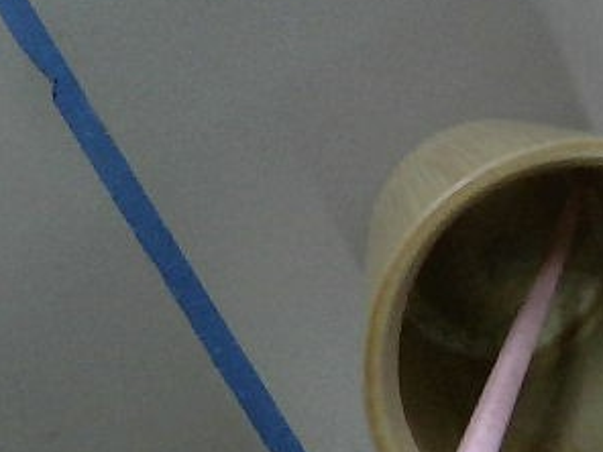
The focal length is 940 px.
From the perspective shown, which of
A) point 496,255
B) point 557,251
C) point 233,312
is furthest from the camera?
point 233,312

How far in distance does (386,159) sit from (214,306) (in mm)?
71

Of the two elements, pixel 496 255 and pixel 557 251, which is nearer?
pixel 557 251

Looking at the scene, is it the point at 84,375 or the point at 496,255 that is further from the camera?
the point at 84,375

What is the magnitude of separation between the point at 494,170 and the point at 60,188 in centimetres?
17.4

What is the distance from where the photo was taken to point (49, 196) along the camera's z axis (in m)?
0.302

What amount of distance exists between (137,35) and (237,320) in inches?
3.74

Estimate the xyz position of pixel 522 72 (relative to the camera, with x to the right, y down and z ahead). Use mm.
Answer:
(68, -48, 286)

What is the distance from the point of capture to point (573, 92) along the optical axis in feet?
0.938

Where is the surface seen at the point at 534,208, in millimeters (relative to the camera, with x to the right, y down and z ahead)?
(69, -5, 277)

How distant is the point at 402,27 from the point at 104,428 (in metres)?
0.159

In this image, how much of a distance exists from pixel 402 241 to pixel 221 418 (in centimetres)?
15.9

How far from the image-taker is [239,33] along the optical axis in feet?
0.952

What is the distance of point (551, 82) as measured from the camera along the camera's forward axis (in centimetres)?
28.6

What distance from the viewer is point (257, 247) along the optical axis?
0.300 metres

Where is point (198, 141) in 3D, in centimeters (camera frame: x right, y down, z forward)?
(-3.2, -2.7, 29.6)

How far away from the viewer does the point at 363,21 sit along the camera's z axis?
28.7cm

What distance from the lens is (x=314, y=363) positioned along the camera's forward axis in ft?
0.999

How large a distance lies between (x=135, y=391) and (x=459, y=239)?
0.375ft

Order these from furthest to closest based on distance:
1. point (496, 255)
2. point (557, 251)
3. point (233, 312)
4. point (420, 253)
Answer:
point (233, 312) > point (496, 255) > point (557, 251) > point (420, 253)

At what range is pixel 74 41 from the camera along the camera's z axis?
294 millimetres

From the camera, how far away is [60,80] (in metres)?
0.296

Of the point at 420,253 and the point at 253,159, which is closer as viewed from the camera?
the point at 420,253
